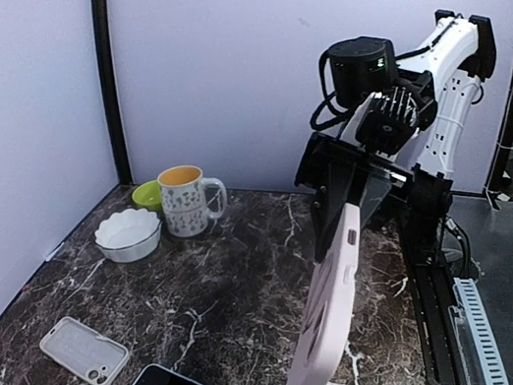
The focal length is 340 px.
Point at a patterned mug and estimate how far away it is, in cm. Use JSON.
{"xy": [186, 197], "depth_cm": 59.2}
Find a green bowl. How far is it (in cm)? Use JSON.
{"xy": [146, 197], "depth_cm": 67.9}
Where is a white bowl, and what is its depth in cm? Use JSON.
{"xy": [127, 236], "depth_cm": 58.9}
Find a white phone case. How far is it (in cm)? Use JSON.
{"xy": [94, 357], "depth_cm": 40.2}
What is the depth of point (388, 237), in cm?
65.3
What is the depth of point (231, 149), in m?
0.83
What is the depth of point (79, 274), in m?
0.55
